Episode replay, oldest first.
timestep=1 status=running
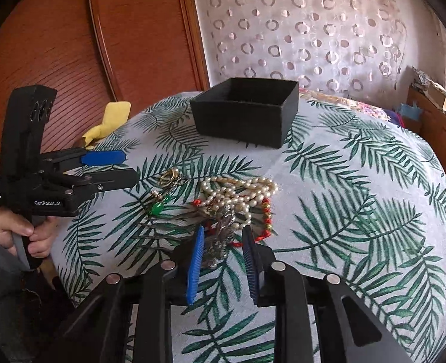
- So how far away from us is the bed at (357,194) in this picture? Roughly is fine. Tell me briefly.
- Its depth is about 147 millimetres.
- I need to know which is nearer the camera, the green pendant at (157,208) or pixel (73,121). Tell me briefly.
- The green pendant at (157,208) is nearer the lens.
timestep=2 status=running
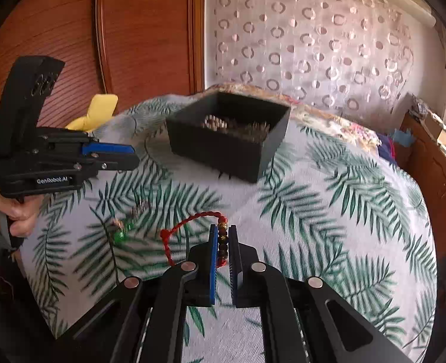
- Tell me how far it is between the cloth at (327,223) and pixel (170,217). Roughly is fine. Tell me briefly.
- roughly 162 millimetres
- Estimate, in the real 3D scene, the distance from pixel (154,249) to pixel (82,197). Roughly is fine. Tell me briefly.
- roughly 137 millimetres
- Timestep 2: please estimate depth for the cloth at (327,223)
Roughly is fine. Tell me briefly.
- The cloth at (327,223) sits about 165 millimetres away.
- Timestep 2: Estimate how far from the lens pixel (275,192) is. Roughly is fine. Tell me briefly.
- Roughly 198 millimetres from the viewpoint.
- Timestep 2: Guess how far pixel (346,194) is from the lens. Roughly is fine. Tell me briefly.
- About 194 millimetres.
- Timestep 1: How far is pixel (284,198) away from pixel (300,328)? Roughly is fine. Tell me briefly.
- I'd say 127 millimetres.
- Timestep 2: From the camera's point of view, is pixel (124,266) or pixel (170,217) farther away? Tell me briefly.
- Farther: pixel (170,217)
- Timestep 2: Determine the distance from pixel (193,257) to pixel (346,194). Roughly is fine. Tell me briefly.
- Just about 204 millimetres.
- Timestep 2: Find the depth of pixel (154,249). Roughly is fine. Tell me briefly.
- It's roughly 148 millimetres from the lens.
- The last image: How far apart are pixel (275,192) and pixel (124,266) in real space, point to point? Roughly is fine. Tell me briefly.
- Estimated: 172 millimetres.
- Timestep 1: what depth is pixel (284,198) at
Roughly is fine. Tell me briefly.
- I'd estimate 161 millimetres.
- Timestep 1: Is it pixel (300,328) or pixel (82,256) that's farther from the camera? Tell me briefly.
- Pixel (82,256), by depth.
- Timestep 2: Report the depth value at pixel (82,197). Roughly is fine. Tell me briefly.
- That's 190 millimetres.
